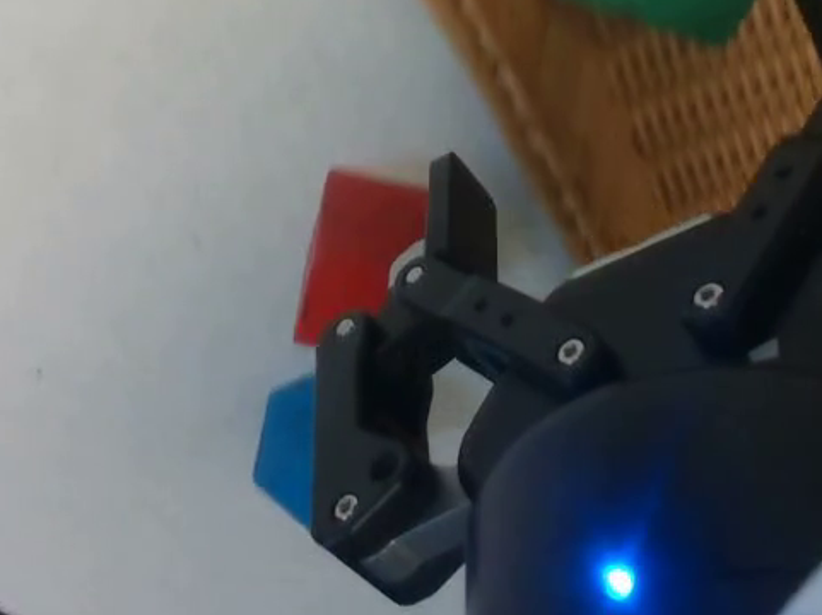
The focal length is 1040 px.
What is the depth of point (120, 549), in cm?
55.8
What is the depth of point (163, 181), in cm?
39.4
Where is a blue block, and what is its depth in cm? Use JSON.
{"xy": [284, 458], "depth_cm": 43.8}
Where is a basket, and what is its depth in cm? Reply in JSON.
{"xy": [641, 128], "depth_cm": 36.3}
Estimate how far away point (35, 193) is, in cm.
39.8
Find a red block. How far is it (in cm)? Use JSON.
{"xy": [371, 219], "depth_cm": 37.6}
